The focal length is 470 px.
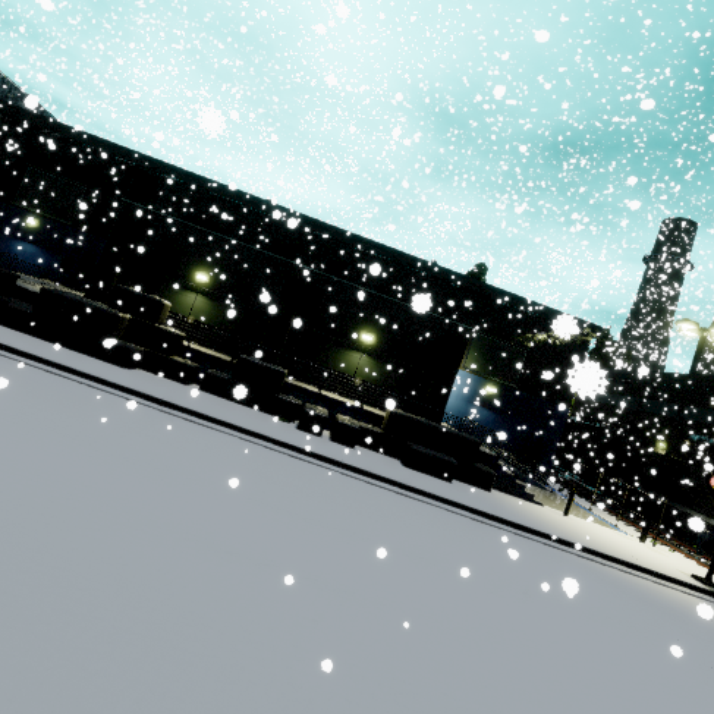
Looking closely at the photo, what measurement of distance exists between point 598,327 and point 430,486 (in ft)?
65.3

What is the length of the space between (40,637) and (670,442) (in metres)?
23.3

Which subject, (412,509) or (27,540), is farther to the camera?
(412,509)

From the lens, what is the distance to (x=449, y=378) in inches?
862

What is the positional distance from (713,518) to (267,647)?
93.6ft

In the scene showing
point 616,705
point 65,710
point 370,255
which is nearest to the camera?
point 65,710

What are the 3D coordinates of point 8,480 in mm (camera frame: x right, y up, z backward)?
(-5217, -1818, -7266)

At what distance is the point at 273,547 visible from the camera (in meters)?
8.24

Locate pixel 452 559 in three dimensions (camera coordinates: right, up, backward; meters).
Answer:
(2.15, -4.50, -10.87)

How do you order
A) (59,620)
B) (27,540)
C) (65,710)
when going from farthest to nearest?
(27,540) > (59,620) > (65,710)

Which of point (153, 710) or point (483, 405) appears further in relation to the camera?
point (483, 405)

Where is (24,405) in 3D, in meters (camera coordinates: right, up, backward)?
(-7.42, -1.04, -10.70)

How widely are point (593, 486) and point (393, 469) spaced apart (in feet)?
84.7

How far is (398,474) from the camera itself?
1653cm

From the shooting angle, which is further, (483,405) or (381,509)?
(483,405)

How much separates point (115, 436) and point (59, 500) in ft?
12.5

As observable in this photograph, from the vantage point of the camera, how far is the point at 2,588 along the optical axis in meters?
5.09

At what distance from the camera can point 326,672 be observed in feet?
18.5

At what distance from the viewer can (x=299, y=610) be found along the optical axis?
667 cm

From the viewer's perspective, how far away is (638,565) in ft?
52.4

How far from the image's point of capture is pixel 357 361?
21.9 meters

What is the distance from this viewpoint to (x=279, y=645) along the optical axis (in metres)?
5.79

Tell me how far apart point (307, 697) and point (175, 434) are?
8.76 m
